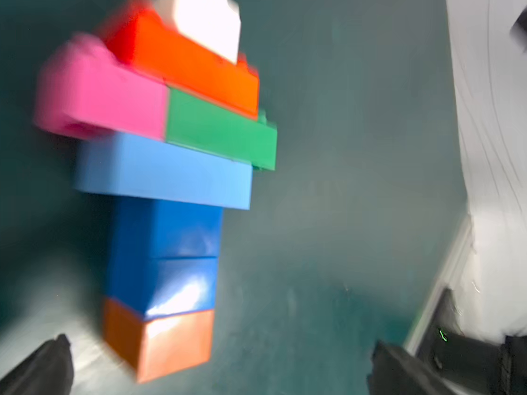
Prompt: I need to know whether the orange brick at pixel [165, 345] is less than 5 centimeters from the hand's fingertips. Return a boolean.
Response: true

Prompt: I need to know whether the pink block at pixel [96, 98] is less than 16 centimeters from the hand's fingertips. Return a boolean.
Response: true

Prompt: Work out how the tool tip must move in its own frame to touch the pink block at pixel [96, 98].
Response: left: 3.5 centimeters, then up: 6.8 centimeters, then forward: 2.6 centimeters

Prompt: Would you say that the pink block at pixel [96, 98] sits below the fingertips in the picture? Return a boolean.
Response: false

